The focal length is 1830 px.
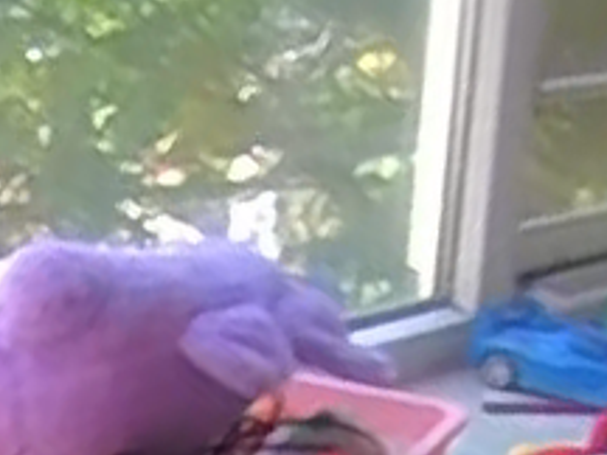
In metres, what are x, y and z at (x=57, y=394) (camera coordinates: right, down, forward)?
(-0.116, 0.079, 0.864)

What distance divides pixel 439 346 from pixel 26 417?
0.645m

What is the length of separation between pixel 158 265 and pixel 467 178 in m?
0.720

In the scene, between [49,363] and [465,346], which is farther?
[465,346]

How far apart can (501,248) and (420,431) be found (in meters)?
0.539

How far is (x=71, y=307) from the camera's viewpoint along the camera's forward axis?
0.853 m

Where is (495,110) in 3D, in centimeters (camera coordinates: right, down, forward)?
(16.5, -10.0, 157.1)

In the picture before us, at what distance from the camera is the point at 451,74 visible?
1536mm

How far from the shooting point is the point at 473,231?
1.577 meters

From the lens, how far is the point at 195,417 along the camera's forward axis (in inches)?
34.85

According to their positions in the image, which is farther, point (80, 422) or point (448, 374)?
point (448, 374)

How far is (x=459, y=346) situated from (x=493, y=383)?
1.61 inches

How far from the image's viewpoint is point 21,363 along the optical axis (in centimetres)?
85.8

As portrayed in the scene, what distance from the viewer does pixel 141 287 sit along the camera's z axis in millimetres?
875

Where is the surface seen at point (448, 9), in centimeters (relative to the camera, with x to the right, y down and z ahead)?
(11.8, -17.7, 149.9)

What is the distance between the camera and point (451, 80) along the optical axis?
60.46 inches

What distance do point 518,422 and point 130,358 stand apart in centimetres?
58.8

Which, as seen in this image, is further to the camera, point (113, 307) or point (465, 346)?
point (465, 346)

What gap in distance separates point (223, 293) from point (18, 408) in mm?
116

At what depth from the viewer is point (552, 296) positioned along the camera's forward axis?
5.498ft

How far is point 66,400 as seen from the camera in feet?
2.839
